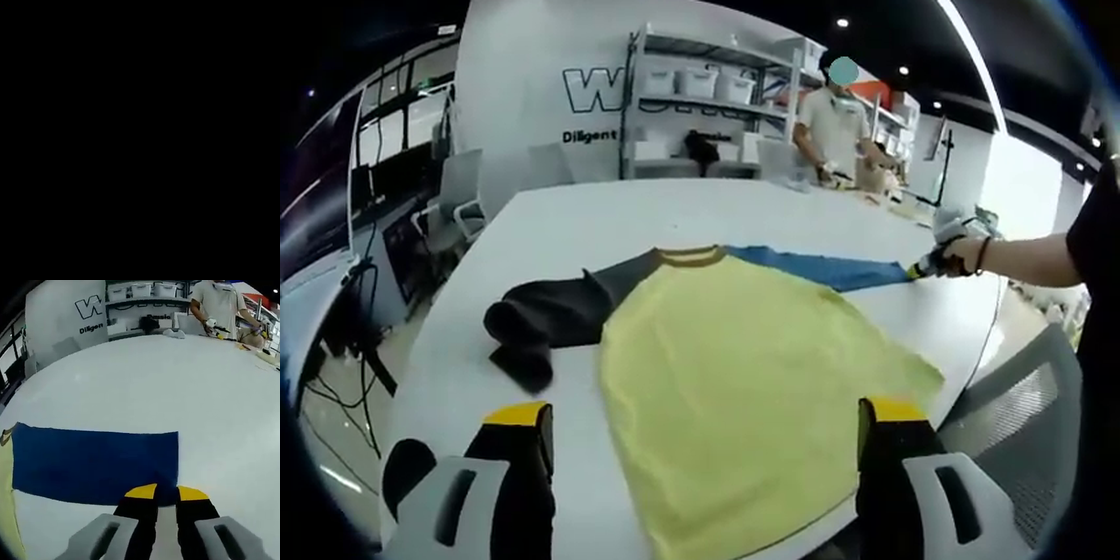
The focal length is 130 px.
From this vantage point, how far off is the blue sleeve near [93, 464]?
Approx. 133mm
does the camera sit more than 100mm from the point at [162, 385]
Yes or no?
Yes
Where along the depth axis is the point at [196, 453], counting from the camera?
Approx. 133mm
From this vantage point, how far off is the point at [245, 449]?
Approx. 120mm
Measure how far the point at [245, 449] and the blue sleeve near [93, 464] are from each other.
Approx. 188mm
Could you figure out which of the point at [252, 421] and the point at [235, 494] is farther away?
The point at [252, 421]
